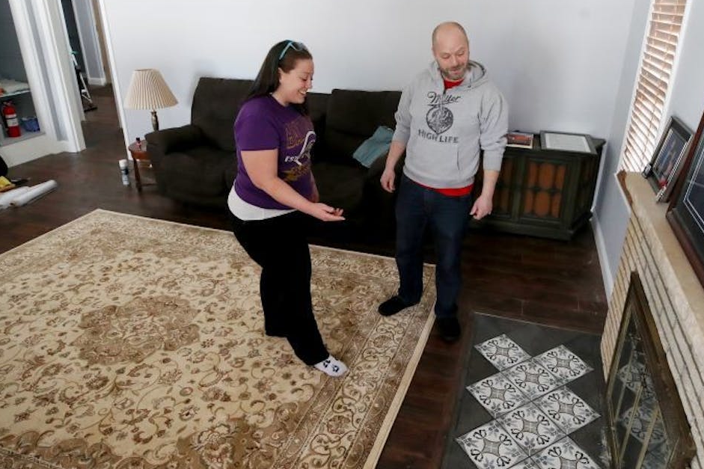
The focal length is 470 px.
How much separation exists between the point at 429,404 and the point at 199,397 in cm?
103

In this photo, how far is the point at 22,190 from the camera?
14.3 feet

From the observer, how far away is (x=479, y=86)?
1980mm

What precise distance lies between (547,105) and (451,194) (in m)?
1.88

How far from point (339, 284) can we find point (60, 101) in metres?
4.17

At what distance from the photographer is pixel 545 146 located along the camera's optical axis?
322cm

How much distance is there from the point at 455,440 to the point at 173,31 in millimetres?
4233

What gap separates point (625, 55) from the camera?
3140 mm

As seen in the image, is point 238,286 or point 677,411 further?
point 238,286

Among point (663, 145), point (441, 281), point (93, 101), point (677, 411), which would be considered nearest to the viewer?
point (677, 411)

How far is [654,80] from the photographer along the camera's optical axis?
2.31m

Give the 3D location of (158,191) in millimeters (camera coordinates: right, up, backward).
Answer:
(-1612, 382, -4193)

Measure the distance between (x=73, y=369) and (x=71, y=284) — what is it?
2.71 ft

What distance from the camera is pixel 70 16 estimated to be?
823 cm

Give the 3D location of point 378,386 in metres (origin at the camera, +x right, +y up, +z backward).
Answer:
(0.13, -0.69, -2.26)

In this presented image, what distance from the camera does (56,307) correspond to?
9.63 ft

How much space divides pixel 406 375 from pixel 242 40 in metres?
3.33

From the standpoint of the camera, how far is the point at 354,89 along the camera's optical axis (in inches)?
156

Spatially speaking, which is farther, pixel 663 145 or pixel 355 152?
pixel 355 152

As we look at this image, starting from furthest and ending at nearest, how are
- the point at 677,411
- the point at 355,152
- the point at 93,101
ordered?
the point at 93,101
the point at 355,152
the point at 677,411

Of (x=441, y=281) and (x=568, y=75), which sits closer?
(x=441, y=281)

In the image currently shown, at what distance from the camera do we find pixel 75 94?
5.44 meters

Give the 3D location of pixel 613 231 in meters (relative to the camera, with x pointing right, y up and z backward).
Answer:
(1.64, 0.02, -2.83)
